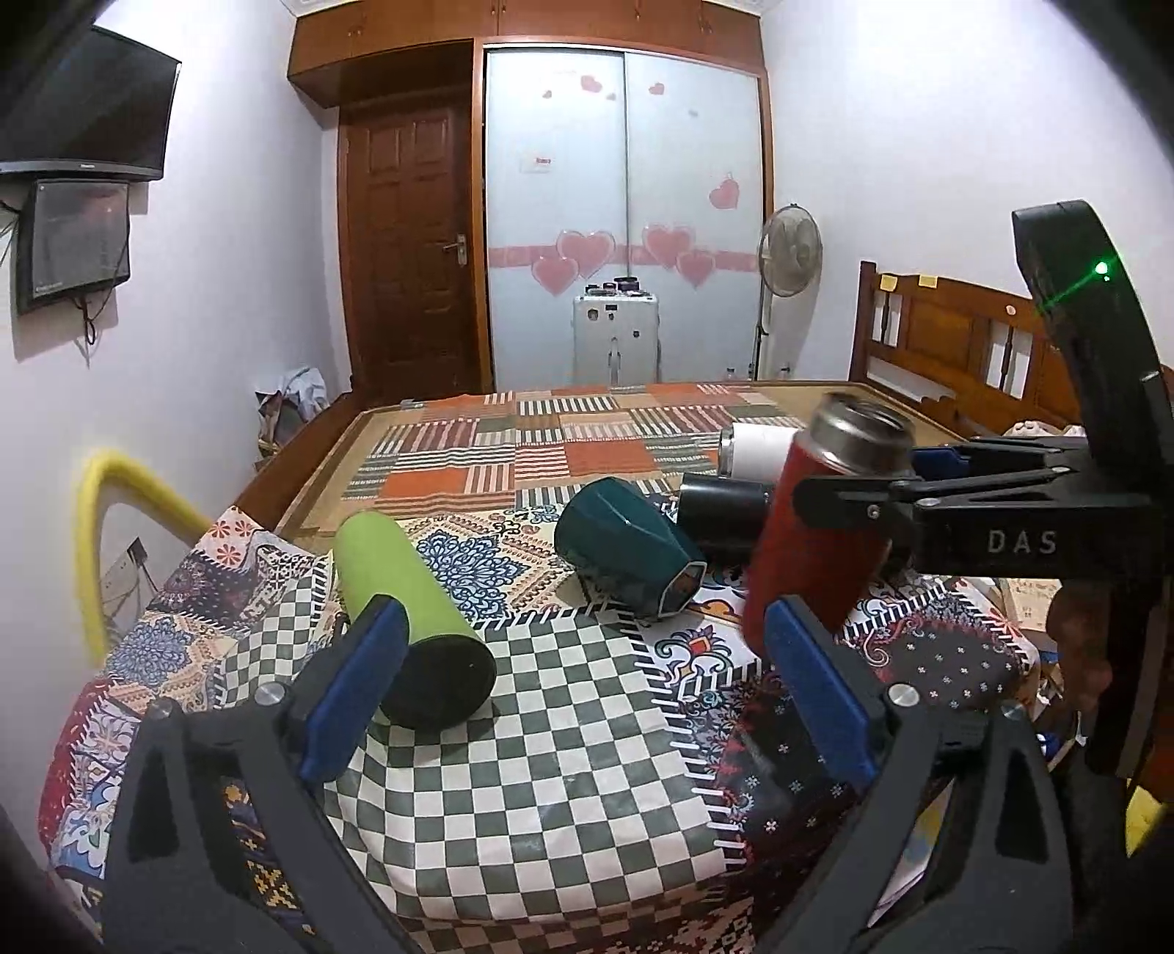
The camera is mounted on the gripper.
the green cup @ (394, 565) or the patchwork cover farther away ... patchwork cover
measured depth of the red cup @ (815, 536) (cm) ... 16.1
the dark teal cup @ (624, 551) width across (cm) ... 6.7
